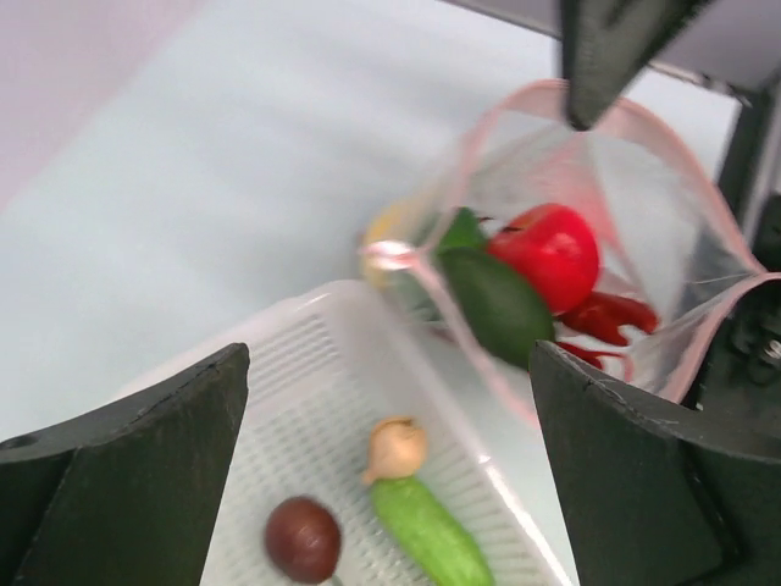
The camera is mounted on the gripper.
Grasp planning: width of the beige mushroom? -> 0.044 m
